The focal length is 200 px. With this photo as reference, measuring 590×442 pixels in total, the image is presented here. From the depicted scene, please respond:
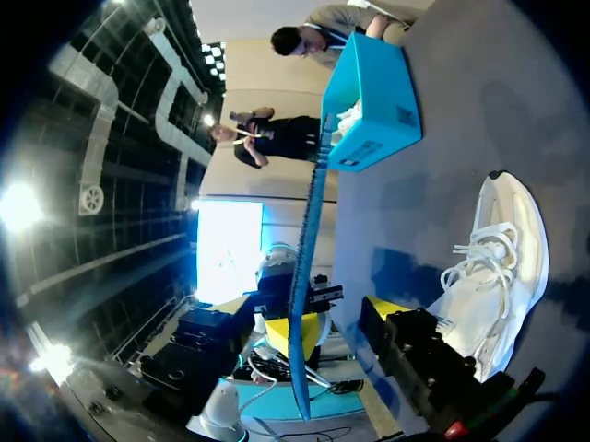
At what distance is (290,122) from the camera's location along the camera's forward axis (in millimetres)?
1644

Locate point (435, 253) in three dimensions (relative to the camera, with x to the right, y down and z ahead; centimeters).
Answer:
(22.6, 4.8, 29.0)

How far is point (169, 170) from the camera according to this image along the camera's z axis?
3.84m

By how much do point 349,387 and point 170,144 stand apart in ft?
19.33

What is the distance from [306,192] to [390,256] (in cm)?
158.4

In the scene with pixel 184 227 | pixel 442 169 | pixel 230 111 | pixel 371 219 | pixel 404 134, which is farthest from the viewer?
pixel 184 227

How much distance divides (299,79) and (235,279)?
2418 millimetres

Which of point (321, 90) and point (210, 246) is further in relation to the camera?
point (321, 90)

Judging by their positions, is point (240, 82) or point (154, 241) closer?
point (240, 82)

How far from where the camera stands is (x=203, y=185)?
178.6 centimetres

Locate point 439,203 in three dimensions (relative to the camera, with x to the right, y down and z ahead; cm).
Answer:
(23.1, -4.0, 28.5)

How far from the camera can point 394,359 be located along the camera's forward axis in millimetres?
61

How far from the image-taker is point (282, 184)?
1.91 metres

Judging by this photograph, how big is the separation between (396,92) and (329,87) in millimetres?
343

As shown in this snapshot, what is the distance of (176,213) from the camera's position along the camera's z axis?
14.498 feet

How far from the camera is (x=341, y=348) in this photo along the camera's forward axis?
1120 mm

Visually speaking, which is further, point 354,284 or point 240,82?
point 240,82

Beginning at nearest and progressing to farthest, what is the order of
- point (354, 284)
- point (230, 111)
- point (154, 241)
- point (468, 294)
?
point (468, 294), point (354, 284), point (230, 111), point (154, 241)

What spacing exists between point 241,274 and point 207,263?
356 mm

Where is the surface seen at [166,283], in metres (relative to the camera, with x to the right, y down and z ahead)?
(-3.869, 1.546, 4.097)

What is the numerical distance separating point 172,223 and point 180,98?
3.36 metres

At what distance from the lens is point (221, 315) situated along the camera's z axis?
0.246ft

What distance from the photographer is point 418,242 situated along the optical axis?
341 mm
